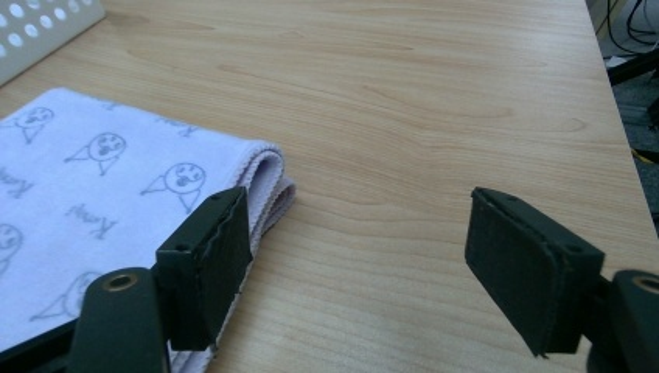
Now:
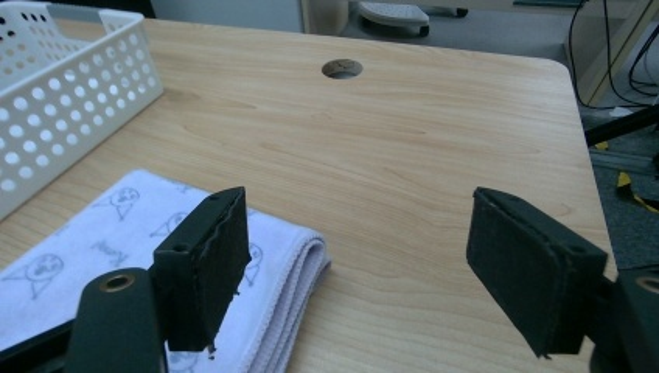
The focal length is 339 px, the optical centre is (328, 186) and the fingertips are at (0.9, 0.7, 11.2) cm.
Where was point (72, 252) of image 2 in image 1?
out of view
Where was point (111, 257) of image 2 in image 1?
[11, 186]
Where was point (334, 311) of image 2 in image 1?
[299, 245]
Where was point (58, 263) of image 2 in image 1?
out of view
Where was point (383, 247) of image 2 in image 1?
[360, 172]
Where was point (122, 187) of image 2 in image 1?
[33, 107]
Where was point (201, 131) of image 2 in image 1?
[148, 55]
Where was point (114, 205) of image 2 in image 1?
[20, 127]
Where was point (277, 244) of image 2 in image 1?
[222, 162]
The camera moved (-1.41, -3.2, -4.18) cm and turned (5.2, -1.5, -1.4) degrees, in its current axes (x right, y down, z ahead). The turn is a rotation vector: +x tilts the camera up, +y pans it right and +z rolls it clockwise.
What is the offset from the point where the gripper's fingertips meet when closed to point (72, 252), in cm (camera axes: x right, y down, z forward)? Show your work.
Same point in image 1: out of view, so can't triangulate
Estimated depth ≈ 20.5 cm
Right of the camera ≈ -15.7 cm
Down from the camera ≈ 4.1 cm
From the fingertips = (right, down, depth) − fingertips = (-15.7, 4.1, 20.5) − (0.9, 0.7, 11.2) = (-16.6, 3.4, 9.3) cm
Between the fingers? no
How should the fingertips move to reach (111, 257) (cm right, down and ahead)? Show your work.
Same point in image 1: (11, 186)
Lens distortion: small
With the camera's turn undone = (11, 186) rotated by (-5.2, 1.5, 1.4) degrees = (26, 209)
Shift in x = 26 − 111 = -85 px
Pixels from centre = 26 − 328 = -302 px
Depth = (focal length × move right − pixels from centre × move ahead) ÷ shift = (339 × (-1.41) − (-302) × (-4.18)) ÷ (-85) = (-477.99 − 1262.36) ÷ (-85) = -1740.35 ÷ (-85) = 20.5 cm
Right of the camera ≈ -13.3 cm
Down from the camera ≈ 4.3 cm
From the fingertips = (right, down, depth) − fingertips = (-13.3, 4.3, 20.5) − (0.9, 0.7, 11.2) = (-14.2, 3.6, 9.3) cm
Between the fingers? no
